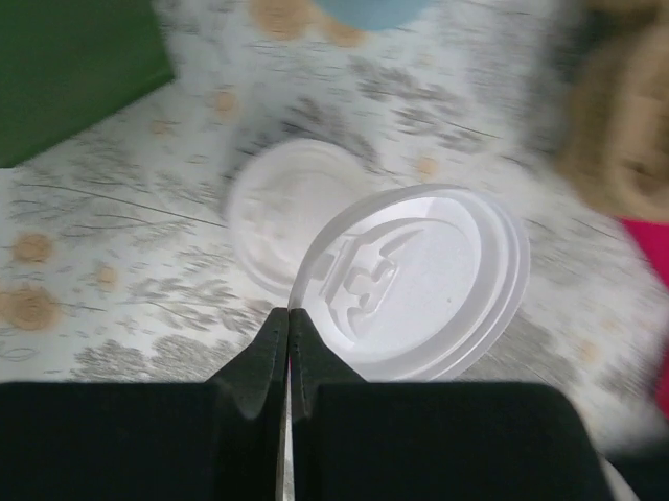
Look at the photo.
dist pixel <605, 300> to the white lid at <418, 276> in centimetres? 28.3
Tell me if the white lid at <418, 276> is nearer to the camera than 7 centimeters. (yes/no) no
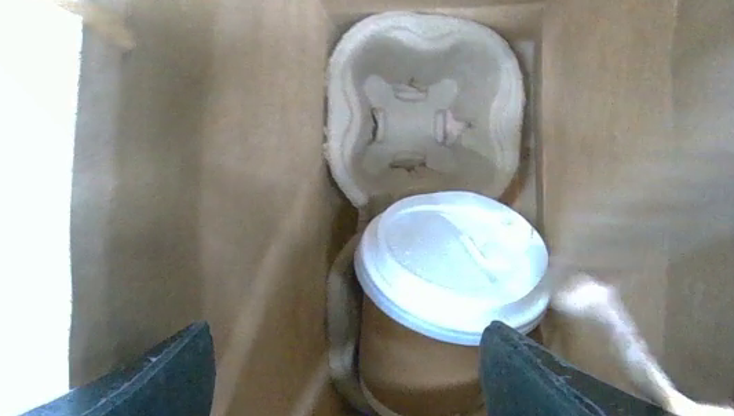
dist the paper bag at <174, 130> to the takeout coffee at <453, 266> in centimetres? 14.4
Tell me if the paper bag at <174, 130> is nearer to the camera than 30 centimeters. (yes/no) yes
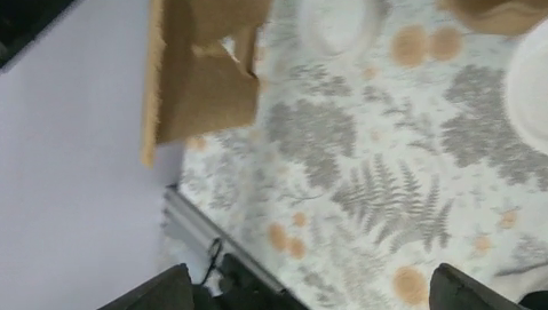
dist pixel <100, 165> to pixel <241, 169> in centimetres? 24.7
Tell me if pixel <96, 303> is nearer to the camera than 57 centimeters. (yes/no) no
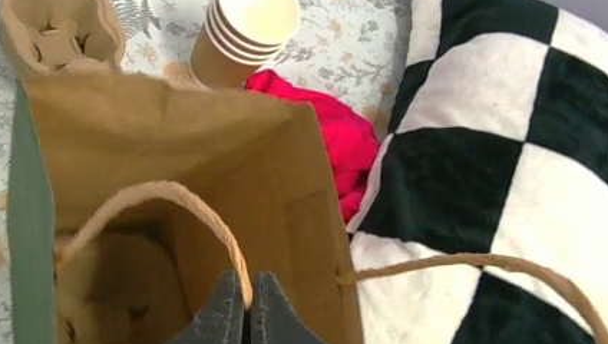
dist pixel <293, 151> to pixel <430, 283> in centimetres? 33.7
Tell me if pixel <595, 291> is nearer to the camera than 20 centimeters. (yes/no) no
